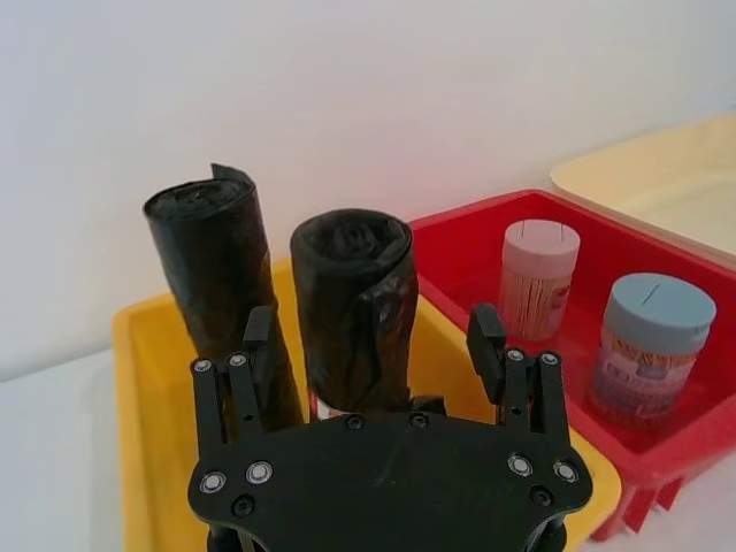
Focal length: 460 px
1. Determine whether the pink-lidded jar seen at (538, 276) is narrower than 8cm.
yes
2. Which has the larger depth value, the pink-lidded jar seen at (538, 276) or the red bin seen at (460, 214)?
the red bin
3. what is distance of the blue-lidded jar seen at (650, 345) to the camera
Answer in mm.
237mm
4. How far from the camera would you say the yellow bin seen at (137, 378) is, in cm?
24.9cm
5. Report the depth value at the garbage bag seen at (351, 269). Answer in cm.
14.0cm
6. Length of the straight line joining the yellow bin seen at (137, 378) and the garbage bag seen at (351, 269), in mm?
173mm
